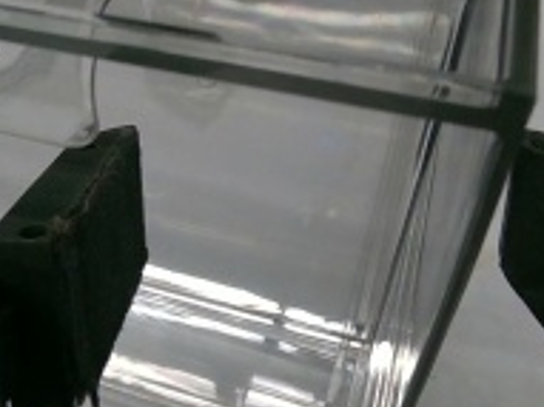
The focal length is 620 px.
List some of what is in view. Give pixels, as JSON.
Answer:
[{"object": "clear box", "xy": [269, 24]}]

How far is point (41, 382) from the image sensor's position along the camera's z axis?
0.074 metres

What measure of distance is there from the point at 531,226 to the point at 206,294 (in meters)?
0.095

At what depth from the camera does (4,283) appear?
0.069 meters

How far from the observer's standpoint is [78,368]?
0.074 metres

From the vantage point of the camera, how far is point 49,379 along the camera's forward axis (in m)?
0.074

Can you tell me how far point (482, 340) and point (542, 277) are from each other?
7.2cm

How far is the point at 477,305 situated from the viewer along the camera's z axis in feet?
0.530

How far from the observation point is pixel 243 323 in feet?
0.527

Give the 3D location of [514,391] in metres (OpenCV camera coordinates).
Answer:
(0.057, 0.044, 0.149)

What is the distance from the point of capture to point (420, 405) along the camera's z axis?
0.147 meters

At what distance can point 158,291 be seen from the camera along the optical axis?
166mm

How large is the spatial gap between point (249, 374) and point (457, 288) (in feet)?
0.299

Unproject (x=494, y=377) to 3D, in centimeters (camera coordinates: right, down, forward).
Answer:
(5.3, 4.1, 15.1)

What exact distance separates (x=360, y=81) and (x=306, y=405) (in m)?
0.112

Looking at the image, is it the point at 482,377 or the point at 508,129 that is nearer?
the point at 508,129

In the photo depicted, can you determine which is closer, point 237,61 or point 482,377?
point 237,61
